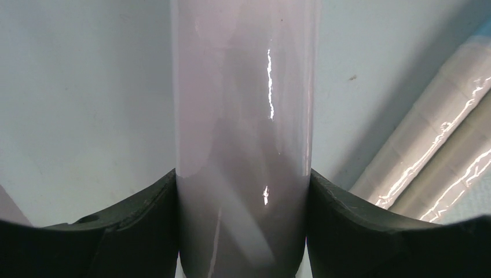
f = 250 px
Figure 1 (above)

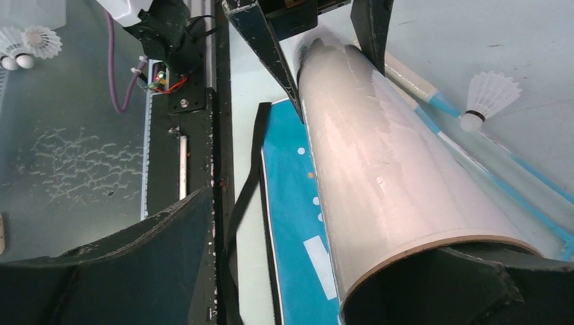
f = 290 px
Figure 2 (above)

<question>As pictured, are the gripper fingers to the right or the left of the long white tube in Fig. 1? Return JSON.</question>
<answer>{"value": "left"}</answer>
